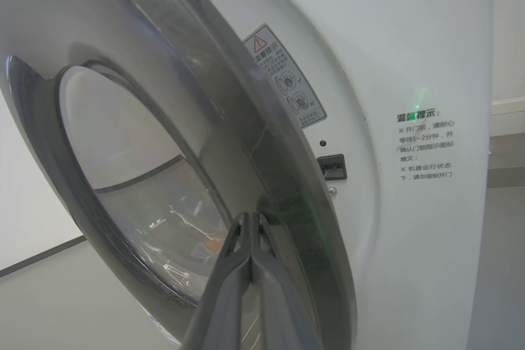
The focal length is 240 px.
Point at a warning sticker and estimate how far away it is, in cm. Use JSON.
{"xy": [270, 54], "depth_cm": 16.1}
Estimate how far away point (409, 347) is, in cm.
19.9
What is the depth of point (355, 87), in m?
0.139
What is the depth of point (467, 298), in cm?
15.8
